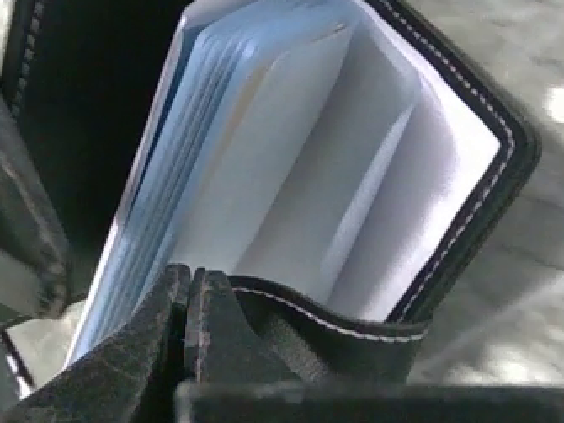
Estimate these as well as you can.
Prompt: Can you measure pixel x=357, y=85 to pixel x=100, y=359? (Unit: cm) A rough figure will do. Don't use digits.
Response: nine centimetres

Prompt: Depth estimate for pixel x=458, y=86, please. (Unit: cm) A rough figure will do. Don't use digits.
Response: fifteen centimetres

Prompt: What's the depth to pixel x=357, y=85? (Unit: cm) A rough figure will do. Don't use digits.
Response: fifteen centimetres

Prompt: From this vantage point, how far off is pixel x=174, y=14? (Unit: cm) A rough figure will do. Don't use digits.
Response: fifteen centimetres

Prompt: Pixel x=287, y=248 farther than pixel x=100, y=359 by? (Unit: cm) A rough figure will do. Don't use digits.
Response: seven centimetres

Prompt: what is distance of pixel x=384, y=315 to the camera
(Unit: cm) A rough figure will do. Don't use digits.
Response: sixteen centimetres

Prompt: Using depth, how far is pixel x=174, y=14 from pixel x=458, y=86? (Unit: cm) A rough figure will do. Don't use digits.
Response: six centimetres

